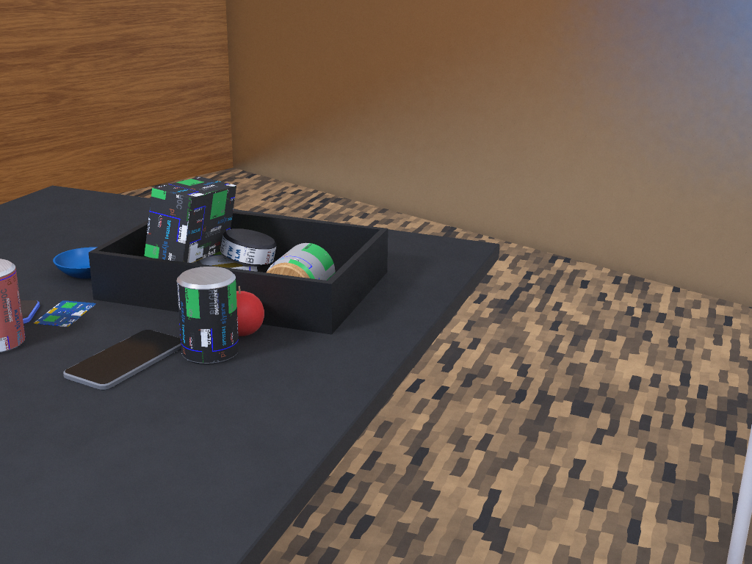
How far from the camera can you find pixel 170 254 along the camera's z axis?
4.462ft

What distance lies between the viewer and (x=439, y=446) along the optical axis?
235.3cm

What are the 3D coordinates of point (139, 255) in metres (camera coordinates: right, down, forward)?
(-0.376, -0.043, 1.477)

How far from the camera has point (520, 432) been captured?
2.42 m

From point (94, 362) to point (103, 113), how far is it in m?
3.39

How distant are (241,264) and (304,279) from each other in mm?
211

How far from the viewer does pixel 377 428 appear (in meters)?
2.44

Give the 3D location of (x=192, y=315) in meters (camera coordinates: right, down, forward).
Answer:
(-0.231, 0.042, 1.161)

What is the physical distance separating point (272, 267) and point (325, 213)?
2.93 m

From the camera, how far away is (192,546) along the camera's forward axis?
844 mm

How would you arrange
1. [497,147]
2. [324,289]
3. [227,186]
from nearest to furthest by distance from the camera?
[324,289] < [227,186] < [497,147]

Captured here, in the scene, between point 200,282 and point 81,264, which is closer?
point 200,282

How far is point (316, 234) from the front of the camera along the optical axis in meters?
1.51

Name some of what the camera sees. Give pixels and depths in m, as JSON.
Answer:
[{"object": "box", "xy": [189, 219], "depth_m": 1.340}, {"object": "can", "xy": [248, 247], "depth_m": 1.418}]

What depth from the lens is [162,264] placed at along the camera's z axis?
4.349 ft

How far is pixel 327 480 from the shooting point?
7.234ft

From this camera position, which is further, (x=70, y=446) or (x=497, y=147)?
(x=497, y=147)

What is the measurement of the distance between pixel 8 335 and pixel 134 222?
563mm
